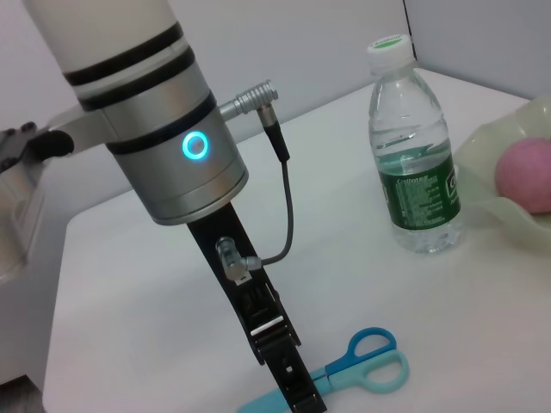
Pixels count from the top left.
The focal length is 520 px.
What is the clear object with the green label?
It is a plastic water bottle.
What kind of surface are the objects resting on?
A white tabletop.
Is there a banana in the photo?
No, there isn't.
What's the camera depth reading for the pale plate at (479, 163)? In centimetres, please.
Roughly 46.3 cm
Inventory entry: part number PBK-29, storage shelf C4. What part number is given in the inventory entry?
PBK-29
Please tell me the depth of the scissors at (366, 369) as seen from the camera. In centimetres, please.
Roughly 35.9 cm
